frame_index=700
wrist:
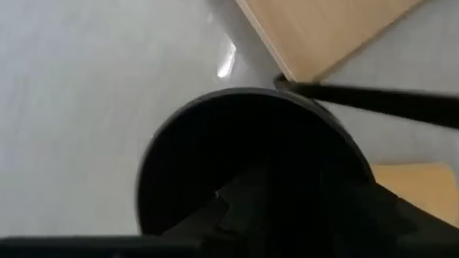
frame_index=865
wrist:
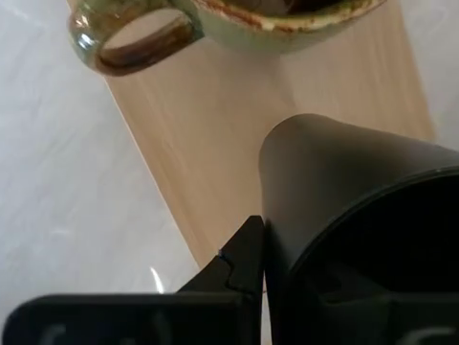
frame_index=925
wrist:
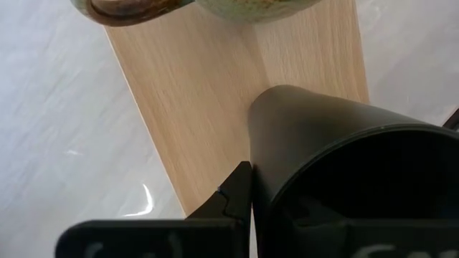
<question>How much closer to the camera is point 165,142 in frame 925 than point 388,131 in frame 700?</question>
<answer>1.6 in</answer>
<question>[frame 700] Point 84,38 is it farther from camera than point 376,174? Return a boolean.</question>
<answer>false</answer>
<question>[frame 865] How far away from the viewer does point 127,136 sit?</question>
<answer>11.1 in</answer>
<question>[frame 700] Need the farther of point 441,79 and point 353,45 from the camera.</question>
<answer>point 441,79</answer>
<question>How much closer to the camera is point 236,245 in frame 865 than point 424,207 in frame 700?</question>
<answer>7.6 in</answer>
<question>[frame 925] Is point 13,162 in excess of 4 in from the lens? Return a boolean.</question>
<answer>true</answer>
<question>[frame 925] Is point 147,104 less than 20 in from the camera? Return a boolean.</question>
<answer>true</answer>
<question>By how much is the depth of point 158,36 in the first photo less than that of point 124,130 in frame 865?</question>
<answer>1.9 in</answer>
